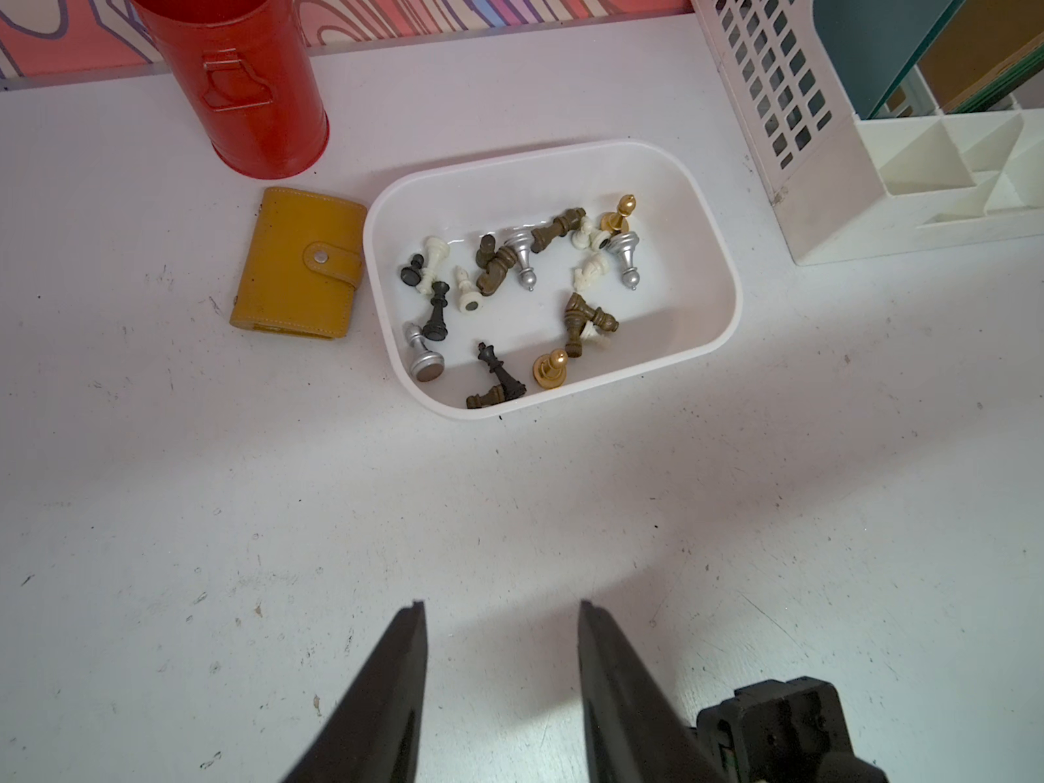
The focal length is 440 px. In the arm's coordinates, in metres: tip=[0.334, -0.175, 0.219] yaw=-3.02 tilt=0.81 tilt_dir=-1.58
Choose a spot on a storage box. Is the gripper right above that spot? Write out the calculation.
Storage box: at (725, 284)
Spot straight below the gripper: (455, 575)
Error right in the image ≈ 0.185 m
Error up in the image ≈ 0.183 m
Image right, in the arm's axes = (cos(yaw), sin(yaw)) = (cos(-3.02), sin(-3.02)) = (-0.993, -0.121)
Image up, in the arm's axes = (-sin(yaw), cos(yaw)) = (0.121, -0.993)
Move = error right * image right + error up * image up = 0.185 * (-0.993, -0.121) + 0.183 * (0.121, -0.993) = (-0.162, -0.204) m
Goal = tip + move = (0.334, -0.175) + (-0.162, -0.204) = (0.172, -0.379) m
Distance to move = sqrt((-0.162)^2 + (-0.204)^2) = 0.260 m
Lined up (within 0.02 m)? 0.260 >= 0.02, so no
